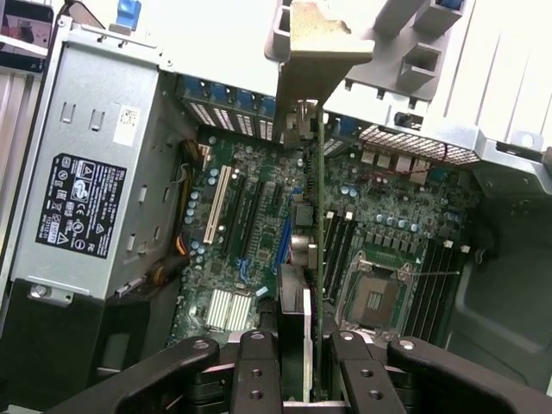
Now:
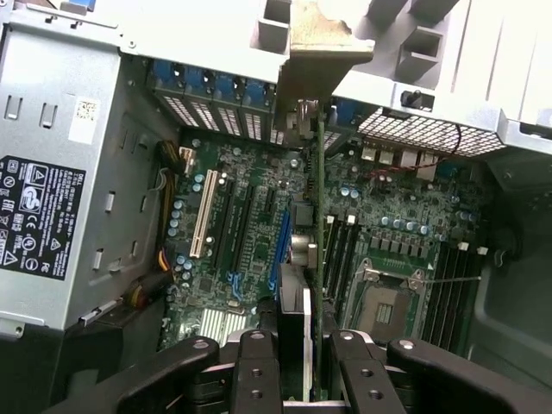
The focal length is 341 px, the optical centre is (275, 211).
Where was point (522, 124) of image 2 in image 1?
[498, 143]
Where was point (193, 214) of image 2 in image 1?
[207, 204]
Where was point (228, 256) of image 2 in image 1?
[237, 243]
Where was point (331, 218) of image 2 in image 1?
[331, 214]
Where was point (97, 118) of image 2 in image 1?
[138, 124]
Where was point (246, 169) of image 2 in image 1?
[256, 166]
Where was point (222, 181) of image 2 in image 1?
[234, 176]
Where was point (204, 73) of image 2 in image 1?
[228, 87]
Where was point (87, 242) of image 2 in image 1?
[125, 228]
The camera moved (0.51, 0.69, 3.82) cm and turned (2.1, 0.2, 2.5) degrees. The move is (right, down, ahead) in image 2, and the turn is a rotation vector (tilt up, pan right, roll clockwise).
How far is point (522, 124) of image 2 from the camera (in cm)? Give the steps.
Match in image 1: (498, 143)
Lens distortion: small
Corrected for the turn = (498, 143) rotated by (-2.1, -0.2, -2.5) degrees = (492, 147)
Parallax in x = 492 - 522 = -30 px
Pixels from centre = 492 - 275 = 217 px
Depth = (focal length * move right - pixels from centre * move ahead) / parallax = (341 * 0.51 - 217 * 3.82) / (-30) = (173.91 - 828.94) / (-30) = -655.03 / (-30) = 21.8 cm
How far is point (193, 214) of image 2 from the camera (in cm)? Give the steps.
Match in image 1: (207, 204)
Lens distortion: small
Corrected for the turn = (207, 204) rotated by (-2.1, -0.2, -2.5) degrees = (206, 219)
Parallax in x = 206 - 193 = 13 px
Pixels from centre = 206 - 275 = -69 px
Depth = (focal length * move right - pixels from centre * move ahead) / parallax = (341 * 0.51 - (-69) * 3.82) / 13 = (173.91 - (-263.58)) / 13 = 437.49 / 13 = 33.7 cm
